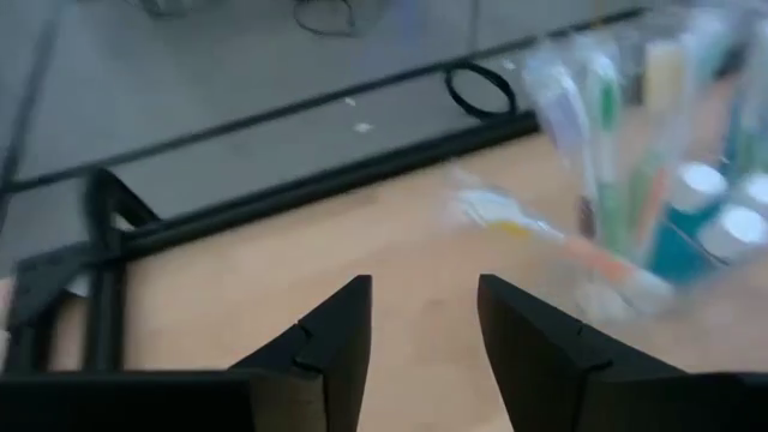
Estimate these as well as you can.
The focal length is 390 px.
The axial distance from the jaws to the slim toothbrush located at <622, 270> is 10.2 cm.
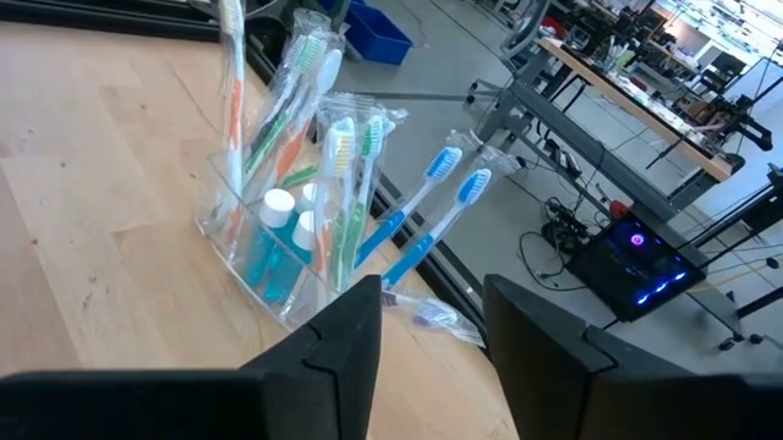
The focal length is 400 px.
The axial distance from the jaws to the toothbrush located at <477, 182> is 17.0 cm.
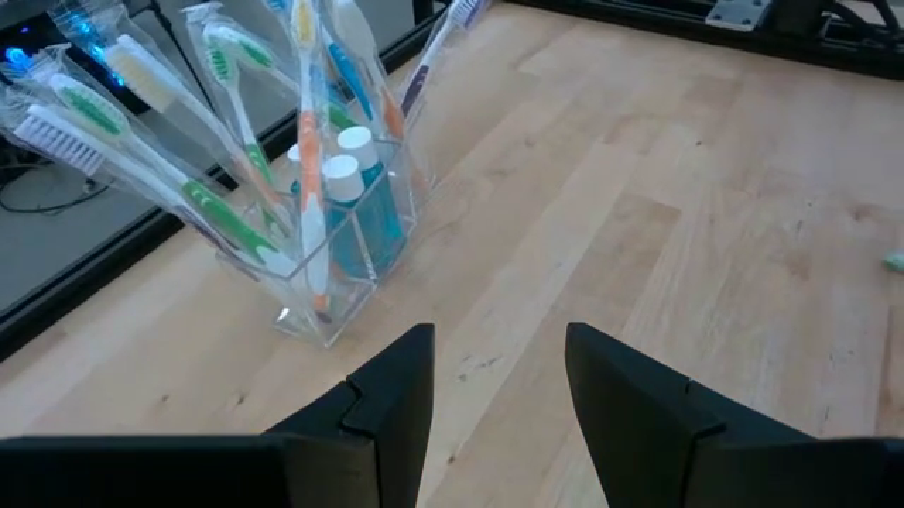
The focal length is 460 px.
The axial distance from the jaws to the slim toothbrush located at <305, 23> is 18.8 cm.
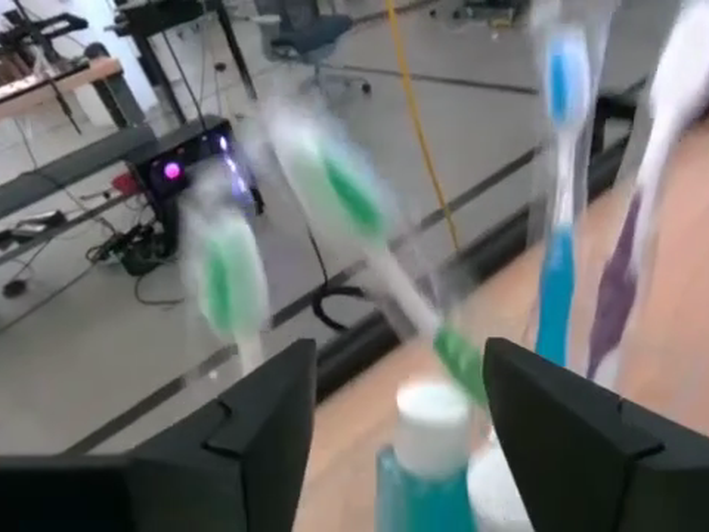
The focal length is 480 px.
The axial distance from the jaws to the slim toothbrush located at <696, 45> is 7.0 cm.
